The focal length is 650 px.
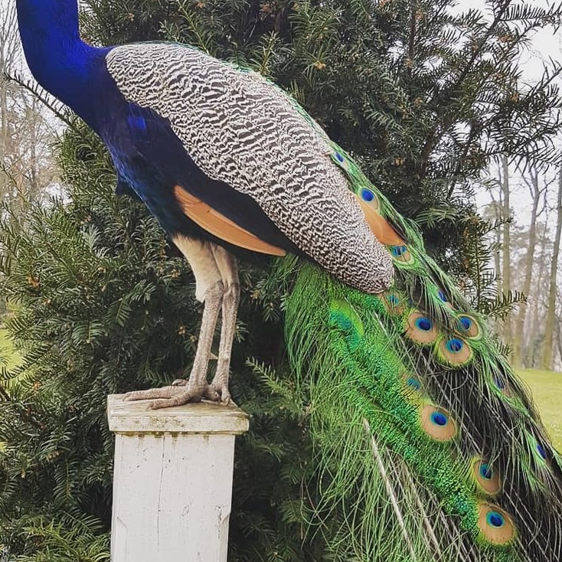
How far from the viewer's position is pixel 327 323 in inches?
69.3

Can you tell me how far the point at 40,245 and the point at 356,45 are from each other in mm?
1306

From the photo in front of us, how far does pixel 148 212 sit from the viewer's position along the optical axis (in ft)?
7.63

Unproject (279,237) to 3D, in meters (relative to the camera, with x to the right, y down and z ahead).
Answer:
(0.00, -0.11, 1.62)

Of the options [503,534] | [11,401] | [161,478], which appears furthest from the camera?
[11,401]

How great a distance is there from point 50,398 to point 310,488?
95cm

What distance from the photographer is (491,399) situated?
181 cm

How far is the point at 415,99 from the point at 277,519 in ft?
5.28

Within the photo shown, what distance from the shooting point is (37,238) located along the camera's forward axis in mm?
2351

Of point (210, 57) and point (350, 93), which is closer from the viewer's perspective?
point (210, 57)

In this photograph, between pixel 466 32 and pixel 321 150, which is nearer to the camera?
pixel 321 150

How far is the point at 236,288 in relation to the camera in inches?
68.9

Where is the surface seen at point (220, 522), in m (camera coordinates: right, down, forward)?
(-0.13, 0.52, 1.40)

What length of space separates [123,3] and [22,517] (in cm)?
183

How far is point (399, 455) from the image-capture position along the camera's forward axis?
1706 mm

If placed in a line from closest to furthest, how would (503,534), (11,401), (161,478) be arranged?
(161,478) < (503,534) < (11,401)

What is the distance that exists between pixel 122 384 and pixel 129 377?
37 millimetres

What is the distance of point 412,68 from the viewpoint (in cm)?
250

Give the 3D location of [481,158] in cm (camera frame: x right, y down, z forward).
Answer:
(78, -48, 251)

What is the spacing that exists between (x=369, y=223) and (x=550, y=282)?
51.6 feet

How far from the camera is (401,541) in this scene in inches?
66.1

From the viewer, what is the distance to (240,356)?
7.87 feet
